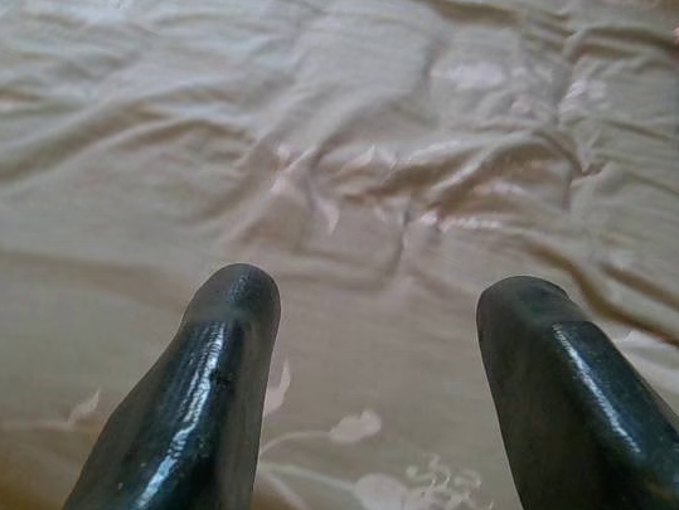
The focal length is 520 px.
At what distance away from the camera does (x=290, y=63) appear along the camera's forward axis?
49.7 cm

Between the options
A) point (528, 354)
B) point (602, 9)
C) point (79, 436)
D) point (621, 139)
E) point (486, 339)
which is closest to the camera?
point (528, 354)

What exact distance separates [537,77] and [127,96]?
0.41m

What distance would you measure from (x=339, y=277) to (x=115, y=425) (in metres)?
0.29

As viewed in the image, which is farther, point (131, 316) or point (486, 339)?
point (131, 316)

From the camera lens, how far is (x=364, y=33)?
21.69 inches

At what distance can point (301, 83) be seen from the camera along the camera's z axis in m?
0.48

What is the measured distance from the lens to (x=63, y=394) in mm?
281

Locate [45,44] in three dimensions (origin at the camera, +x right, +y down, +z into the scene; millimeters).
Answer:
(-262, -188, 460)

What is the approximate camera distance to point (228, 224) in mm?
367

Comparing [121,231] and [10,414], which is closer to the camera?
[10,414]

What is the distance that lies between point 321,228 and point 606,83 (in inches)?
15.55

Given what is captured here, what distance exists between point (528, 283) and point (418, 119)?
40.4cm

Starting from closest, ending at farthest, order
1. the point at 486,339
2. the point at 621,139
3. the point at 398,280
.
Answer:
the point at 486,339 → the point at 398,280 → the point at 621,139

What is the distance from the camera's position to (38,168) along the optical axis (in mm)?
374

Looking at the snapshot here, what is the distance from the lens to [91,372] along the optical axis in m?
0.29

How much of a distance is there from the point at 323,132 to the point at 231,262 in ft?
0.51

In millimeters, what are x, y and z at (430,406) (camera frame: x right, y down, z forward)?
(54, 91, 302)

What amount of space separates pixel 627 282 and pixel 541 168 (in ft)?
0.42

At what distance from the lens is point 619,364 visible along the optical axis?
0.222ft

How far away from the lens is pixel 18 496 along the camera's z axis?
10.48 inches

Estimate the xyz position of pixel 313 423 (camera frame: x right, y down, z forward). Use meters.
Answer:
(-0.015, 0.096, 0.287)

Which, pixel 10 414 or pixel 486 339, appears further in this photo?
pixel 10 414
